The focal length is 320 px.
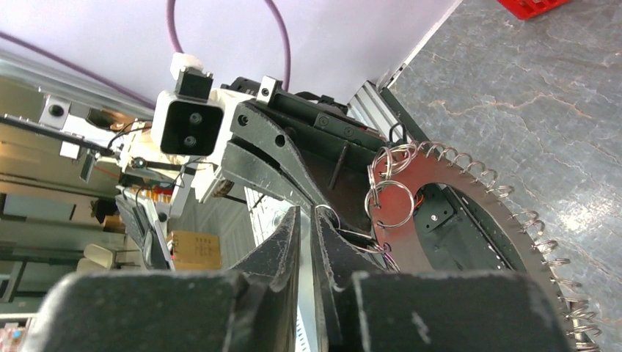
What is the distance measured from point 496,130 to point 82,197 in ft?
19.092

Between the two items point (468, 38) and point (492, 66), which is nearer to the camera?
point (492, 66)

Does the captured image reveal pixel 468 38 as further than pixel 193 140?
Yes

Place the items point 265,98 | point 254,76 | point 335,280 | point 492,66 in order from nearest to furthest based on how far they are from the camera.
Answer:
1. point 335,280
2. point 265,98
3. point 492,66
4. point 254,76

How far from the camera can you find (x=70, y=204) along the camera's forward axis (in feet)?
15.818

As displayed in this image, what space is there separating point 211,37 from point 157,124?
0.466 metres

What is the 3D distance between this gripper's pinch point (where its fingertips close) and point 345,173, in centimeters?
5.4

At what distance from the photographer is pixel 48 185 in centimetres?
457.5

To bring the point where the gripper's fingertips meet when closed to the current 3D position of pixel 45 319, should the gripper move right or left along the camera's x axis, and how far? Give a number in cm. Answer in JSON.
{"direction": "left", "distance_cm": 2.5}

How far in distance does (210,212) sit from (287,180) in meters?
3.586

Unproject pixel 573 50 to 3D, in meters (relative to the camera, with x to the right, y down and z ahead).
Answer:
(0.387, -0.185, 0.460)

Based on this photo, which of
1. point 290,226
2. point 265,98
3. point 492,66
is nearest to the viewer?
point 290,226

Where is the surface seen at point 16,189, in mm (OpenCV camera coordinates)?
(-4138, 181, 4418)

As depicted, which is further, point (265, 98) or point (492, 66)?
point (492, 66)

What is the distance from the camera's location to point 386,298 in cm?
3.3

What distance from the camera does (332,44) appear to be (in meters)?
0.707

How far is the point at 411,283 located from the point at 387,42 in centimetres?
79.9

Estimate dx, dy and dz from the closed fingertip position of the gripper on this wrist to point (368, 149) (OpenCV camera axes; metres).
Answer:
(0.040, -0.035, 0.056)

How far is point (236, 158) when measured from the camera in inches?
8.37

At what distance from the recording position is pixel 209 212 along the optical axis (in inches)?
141.72

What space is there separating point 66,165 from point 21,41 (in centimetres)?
495.7

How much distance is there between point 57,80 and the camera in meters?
0.570

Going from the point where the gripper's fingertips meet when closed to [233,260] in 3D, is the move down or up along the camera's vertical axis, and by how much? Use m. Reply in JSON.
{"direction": "down", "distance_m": 0.736}

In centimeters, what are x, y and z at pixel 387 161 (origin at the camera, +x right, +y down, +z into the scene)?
(3.9, -0.8, 15.8)

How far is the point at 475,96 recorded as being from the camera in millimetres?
562

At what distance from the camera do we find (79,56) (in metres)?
0.578

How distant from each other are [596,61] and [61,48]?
854 mm
